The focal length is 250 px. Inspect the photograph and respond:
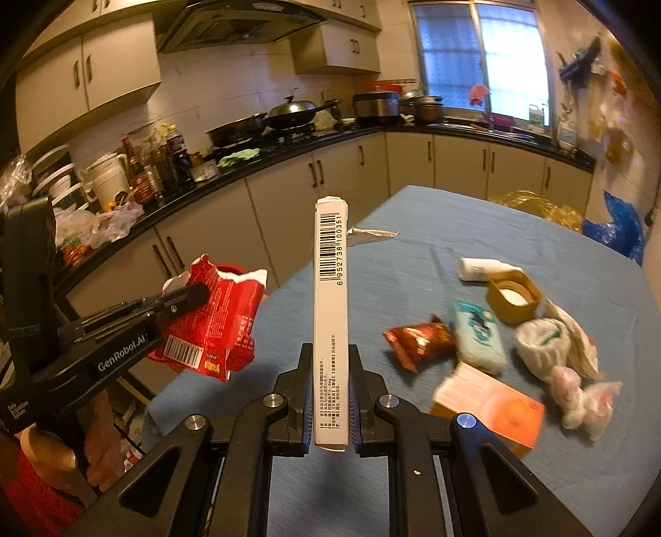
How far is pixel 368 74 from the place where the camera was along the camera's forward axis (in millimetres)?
1642

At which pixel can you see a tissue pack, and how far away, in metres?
(479, 337), 0.205 metres

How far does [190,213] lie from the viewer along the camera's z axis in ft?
2.463

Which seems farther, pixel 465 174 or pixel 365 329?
pixel 465 174

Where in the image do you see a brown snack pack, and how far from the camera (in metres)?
[419, 341], 0.211 metres

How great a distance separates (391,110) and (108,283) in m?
1.831

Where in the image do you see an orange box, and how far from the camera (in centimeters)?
[492, 405], 15.5 centimeters

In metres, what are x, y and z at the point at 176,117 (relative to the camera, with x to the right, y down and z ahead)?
(-0.771, -0.868, 0.925)

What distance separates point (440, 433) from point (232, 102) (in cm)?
164.9

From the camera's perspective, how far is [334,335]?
3.80 inches

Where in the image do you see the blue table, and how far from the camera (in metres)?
[455, 236], 0.390 metres

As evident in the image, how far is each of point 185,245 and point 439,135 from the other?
1516 mm

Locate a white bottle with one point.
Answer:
(479,269)

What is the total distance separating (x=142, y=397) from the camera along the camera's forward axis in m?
0.768

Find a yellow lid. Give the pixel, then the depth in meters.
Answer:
[512,295], 0.251 meters

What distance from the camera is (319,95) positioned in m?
1.572

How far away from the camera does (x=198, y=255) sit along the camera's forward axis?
826 millimetres

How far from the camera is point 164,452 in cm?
4.6

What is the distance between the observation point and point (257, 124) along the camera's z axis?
0.959 metres

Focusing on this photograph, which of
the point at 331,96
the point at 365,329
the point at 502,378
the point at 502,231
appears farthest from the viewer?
the point at 331,96

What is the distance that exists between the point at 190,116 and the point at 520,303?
1518 mm

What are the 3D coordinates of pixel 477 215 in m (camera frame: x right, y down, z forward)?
(0.313, -0.144, 0.440)

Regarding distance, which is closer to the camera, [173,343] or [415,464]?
[415,464]
